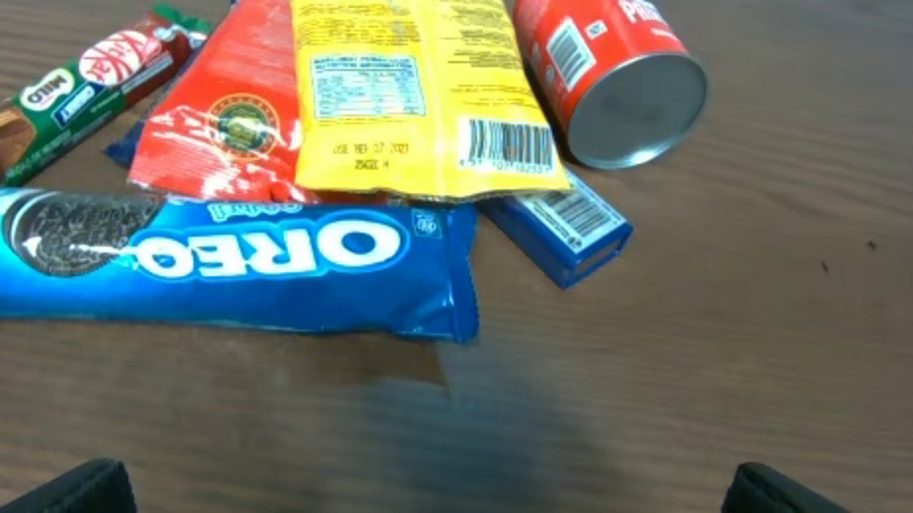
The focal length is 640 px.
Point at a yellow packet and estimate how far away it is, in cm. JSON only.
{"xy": [421, 111], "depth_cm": 24.6}
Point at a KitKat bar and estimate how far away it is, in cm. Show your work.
Position in the image: (4, 146)
Edge pixels: (51, 71), (88, 133)
Size in the image = √((88 - 51)² + (133 - 71)²) = 72 px
True size ≈ 3.0 cm
Depth = focal length × true size / size in the image = 640 × 3.0 / 72 = 26.7 cm
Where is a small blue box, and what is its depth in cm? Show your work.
Position in the image: (568, 229)
Edge pixels: (524, 252), (588, 188)
Size in the image = √((588 - 524)² + (252 - 188)²) = 91 px
True size ≈ 4.0 cm
Depth = focal length × true size / size in the image = 640 × 4.0 / 91 = 28.1 cm
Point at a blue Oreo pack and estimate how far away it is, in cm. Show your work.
Position in the image: (56, 255)
Edge pixels: (193, 319), (195, 201)
Size in the image = √((195 - 193)² + (319 - 201)²) = 118 px
True size ≈ 4.0 cm
Depth = focal length × true size / size in the image = 640 × 4.0 / 118 = 21.7 cm
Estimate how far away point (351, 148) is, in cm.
23.6
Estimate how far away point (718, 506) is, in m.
0.226
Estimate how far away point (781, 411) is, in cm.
25.5
